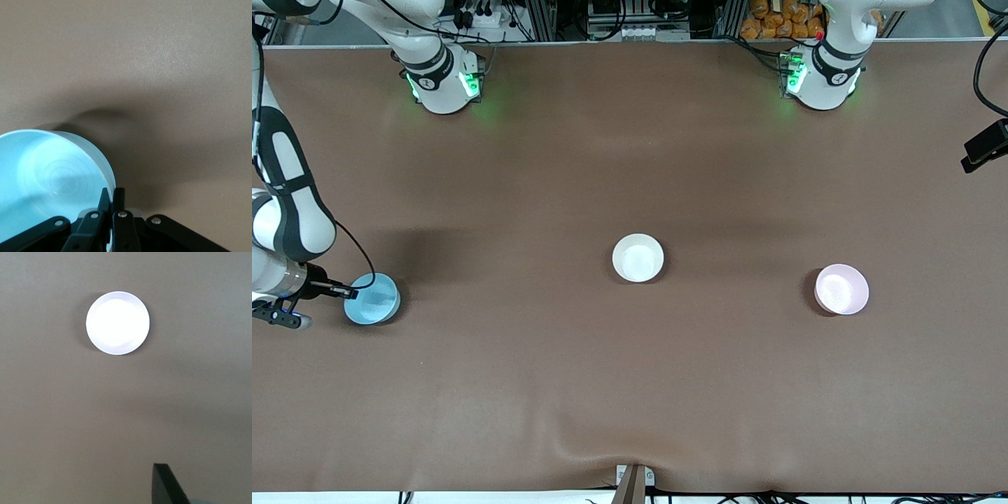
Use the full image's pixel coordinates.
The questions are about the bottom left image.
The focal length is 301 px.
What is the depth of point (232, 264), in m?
0.58
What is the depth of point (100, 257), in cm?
59.5
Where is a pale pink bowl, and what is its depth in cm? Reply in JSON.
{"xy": [117, 322], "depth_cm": 60.4}
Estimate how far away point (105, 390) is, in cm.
63.9
